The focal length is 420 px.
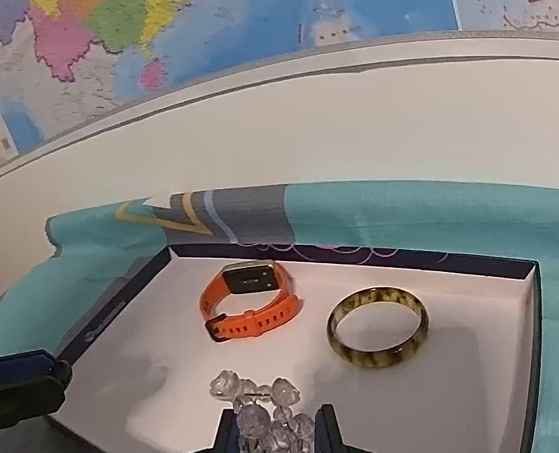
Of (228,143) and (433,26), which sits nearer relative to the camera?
(433,26)

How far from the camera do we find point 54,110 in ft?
1.566

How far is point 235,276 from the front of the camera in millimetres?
305

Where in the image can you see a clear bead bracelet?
(269, 446)

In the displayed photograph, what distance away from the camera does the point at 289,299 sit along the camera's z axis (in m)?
0.265

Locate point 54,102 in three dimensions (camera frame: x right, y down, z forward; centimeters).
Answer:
(-28.7, -17.7, 46.8)

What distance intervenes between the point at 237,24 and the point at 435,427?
320mm

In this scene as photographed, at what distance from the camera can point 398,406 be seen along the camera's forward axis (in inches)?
7.42

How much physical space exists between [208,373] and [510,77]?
0.285 m

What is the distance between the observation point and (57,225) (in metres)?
0.567

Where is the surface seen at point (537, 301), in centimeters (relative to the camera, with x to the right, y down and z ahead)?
(13.7, 3.2, 18.6)

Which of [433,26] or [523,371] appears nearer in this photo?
[523,371]

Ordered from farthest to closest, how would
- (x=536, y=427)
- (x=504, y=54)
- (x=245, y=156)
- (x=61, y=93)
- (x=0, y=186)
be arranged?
(x=0, y=186) → (x=61, y=93) → (x=245, y=156) → (x=504, y=54) → (x=536, y=427)

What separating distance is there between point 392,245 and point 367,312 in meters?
0.088

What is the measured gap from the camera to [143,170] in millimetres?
459

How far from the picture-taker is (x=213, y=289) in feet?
1.002

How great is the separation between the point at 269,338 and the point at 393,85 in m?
0.202

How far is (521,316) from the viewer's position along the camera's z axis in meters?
0.214
